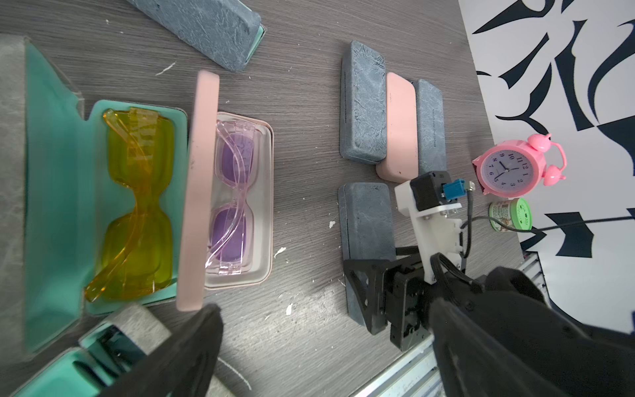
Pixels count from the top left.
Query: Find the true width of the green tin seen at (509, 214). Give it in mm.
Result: 79 millimeters.
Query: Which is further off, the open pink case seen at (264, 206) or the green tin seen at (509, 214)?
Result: The green tin.
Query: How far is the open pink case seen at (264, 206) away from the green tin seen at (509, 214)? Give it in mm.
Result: 494 millimeters.
